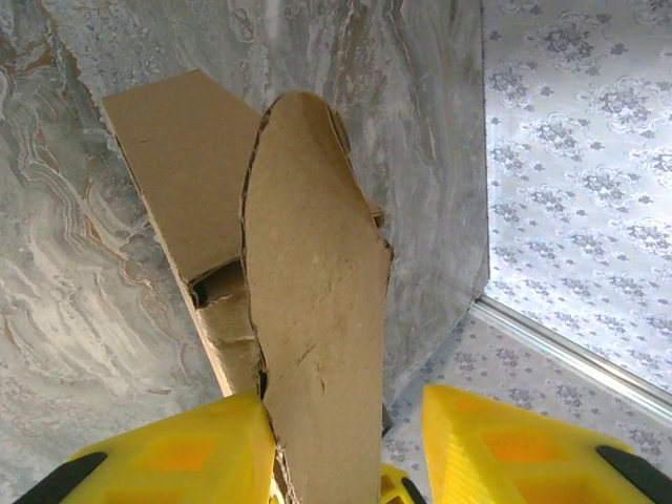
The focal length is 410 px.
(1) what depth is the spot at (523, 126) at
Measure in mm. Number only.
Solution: 529
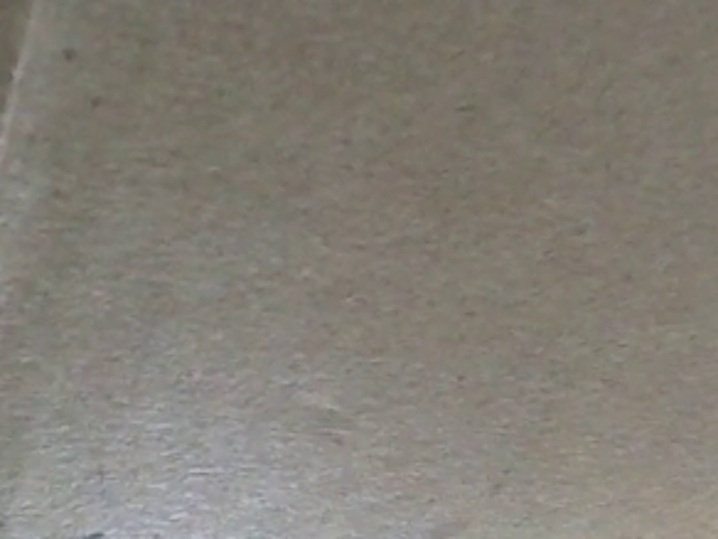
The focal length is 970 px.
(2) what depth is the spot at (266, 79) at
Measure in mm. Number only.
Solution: 64
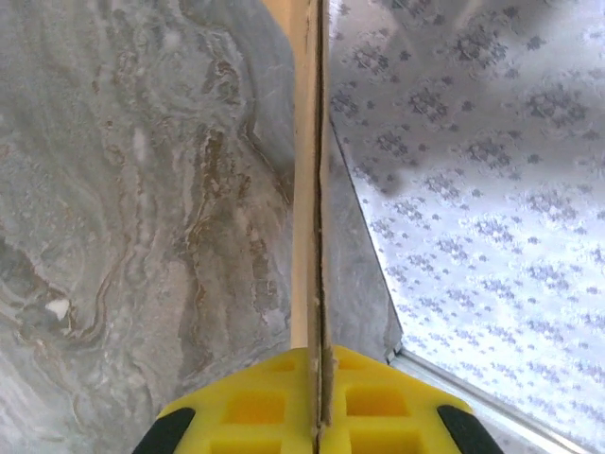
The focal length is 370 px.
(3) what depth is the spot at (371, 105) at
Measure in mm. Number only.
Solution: 481
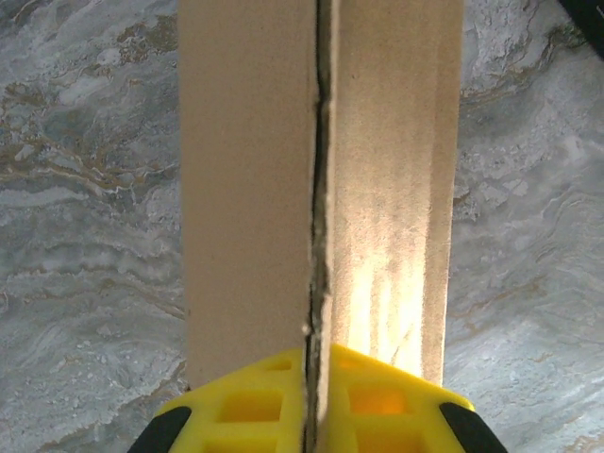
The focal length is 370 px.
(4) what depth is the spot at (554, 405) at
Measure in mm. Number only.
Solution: 253
